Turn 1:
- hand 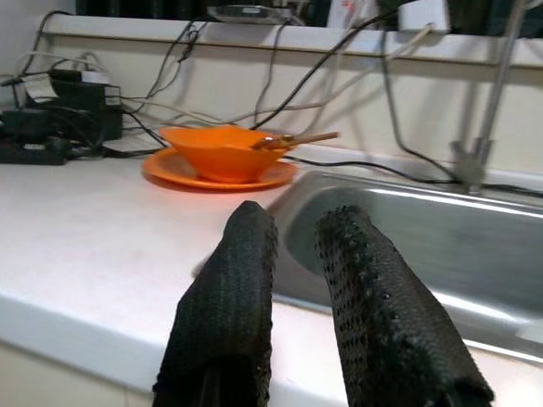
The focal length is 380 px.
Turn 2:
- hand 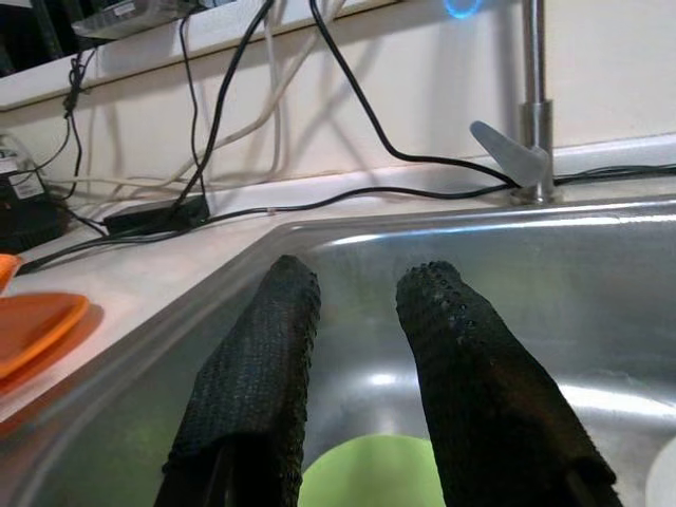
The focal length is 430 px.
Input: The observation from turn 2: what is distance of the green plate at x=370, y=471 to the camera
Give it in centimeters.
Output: about 34.1 cm
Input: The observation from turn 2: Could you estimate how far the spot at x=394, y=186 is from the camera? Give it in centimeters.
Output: about 47.2 cm
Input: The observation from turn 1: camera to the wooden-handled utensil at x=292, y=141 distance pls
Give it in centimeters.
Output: about 48.3 cm
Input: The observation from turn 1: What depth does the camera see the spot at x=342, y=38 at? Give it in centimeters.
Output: about 59.9 cm
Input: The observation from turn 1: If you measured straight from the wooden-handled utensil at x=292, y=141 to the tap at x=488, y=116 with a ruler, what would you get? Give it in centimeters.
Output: about 30.7 cm
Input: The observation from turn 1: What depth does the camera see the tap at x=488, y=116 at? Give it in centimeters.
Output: about 54.4 cm
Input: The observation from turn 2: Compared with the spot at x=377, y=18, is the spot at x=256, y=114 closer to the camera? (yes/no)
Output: no
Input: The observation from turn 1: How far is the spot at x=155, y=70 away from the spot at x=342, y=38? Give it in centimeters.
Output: about 38.6 cm
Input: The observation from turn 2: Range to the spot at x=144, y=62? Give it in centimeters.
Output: about 51.1 cm
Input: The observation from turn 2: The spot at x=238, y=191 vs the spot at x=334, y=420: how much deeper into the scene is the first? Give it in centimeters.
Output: about 15.8 cm
